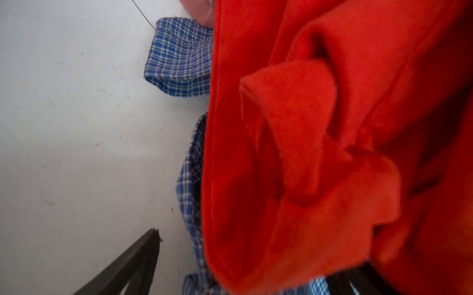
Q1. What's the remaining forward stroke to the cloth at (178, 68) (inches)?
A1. The cloth at (178, 68): 2.3in.

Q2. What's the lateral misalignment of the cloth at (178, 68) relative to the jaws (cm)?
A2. It's 3.8cm to the left.

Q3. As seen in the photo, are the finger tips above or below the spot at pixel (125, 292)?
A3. In the photo, the finger tips are above the spot at pixel (125, 292).

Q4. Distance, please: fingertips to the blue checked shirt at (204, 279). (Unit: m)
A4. It measures 0.026m.

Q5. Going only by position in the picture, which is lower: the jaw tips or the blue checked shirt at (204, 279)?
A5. The blue checked shirt at (204, 279) is lower in the picture.

